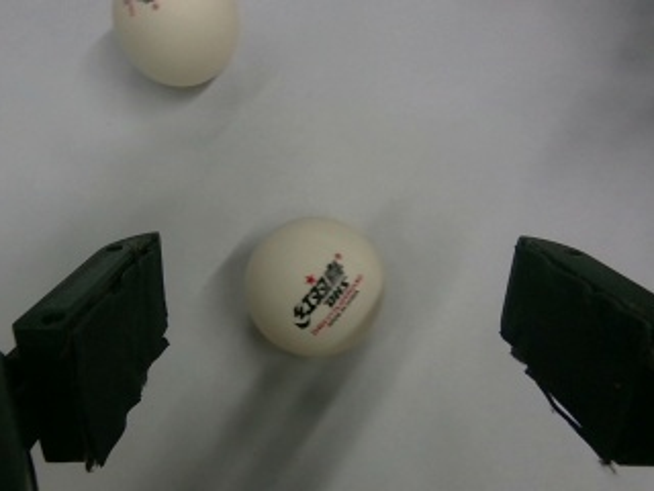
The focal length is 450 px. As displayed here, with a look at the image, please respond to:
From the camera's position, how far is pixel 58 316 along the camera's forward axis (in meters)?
0.064

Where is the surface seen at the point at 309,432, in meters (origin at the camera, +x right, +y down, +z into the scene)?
(-0.006, 0.059, 0.139)

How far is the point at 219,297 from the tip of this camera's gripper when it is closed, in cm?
4.8

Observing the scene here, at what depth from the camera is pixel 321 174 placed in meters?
0.161

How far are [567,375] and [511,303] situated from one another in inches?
0.75

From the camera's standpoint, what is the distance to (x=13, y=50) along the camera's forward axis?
0.490 feet

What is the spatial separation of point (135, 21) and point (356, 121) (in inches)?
3.24

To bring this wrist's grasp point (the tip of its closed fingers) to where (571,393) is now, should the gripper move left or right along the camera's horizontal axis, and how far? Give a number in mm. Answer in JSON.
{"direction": "right", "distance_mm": 41}

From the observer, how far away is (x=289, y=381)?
0.465 ft

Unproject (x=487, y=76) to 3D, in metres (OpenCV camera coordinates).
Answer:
(0.065, -0.069, 0.186)

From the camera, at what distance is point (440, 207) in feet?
0.550

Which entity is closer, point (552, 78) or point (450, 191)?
point (450, 191)

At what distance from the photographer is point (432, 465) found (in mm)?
145

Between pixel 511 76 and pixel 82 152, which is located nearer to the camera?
pixel 82 152

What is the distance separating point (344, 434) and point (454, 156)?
0.357 feet

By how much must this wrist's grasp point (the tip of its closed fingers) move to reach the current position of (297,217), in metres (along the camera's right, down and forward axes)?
(-0.012, -0.017, 0.042)

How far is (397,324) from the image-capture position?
0.154 meters

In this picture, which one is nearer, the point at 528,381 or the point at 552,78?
the point at 528,381

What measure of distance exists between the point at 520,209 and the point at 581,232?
26 millimetres

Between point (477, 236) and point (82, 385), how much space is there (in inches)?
5.54

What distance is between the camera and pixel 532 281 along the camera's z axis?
0.090 m

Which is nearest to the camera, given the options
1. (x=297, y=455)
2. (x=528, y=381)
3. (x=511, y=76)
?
(x=297, y=455)

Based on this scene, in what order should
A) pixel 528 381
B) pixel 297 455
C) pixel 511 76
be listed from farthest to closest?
pixel 511 76 > pixel 528 381 > pixel 297 455

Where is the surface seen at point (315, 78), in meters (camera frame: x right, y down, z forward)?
(-0.005, -0.064, 0.171)

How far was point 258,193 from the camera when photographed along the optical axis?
155mm

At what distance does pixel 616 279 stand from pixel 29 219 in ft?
0.517

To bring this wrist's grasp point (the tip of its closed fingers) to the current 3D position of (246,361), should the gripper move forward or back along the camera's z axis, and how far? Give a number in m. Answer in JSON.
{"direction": "forward", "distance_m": 0.027}
